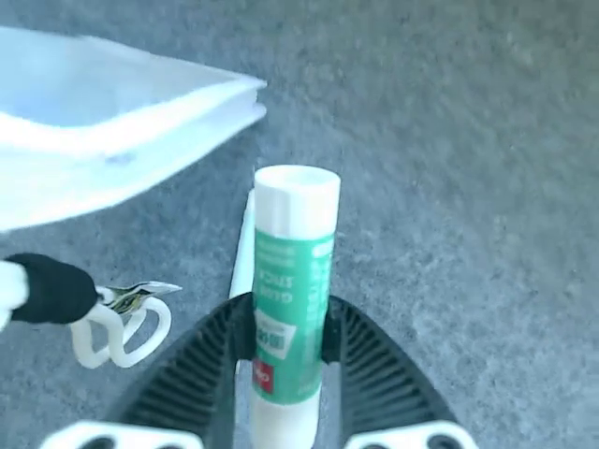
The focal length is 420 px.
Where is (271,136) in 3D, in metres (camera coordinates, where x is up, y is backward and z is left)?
(0.056, -0.264, 0.025)

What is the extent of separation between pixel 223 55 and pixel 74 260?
0.155 meters

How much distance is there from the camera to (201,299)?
0.815ft

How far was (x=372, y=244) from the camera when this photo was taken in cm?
25.3

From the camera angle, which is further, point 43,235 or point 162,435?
point 43,235

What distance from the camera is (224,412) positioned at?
0.289ft

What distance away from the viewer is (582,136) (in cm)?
26.5

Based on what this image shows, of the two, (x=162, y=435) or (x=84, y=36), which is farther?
(x=84, y=36)

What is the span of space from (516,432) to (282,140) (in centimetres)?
21.3

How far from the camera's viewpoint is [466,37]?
0.277 meters

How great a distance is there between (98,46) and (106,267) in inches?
5.43

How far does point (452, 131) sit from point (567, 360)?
5.85 inches

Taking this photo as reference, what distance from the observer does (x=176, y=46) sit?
0.880 ft

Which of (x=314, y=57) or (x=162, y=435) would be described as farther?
(x=314, y=57)

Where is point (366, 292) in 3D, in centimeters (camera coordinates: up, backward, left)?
(-4.0, -24.8, -3.2)

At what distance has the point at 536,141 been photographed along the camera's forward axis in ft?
0.867

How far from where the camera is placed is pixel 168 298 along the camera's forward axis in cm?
24.8

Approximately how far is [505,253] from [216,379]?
0.687 feet

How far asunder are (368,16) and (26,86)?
219 mm

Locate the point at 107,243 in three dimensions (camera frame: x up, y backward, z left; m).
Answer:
(-0.011, -0.254, 0.122)

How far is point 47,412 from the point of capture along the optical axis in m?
0.235
